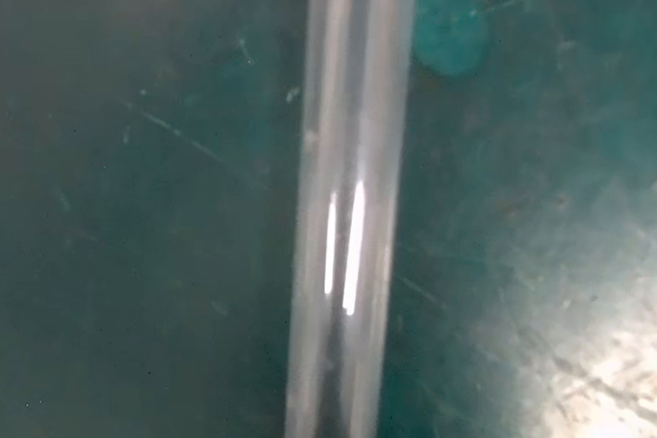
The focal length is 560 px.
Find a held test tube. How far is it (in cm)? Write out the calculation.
Location: (344, 239)
Edge pixels: (295, 240), (393, 246)
Apparent span = √((393 - 295)² + (246 - 240)²) = 98 px
Real span ≈ 1.5 cm
Distance = focal length × real span / apparent span = 560 × 1.5 / 98 = 8.6 cm
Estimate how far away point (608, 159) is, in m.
0.082
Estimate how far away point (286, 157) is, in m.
0.088
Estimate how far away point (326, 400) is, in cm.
8.5
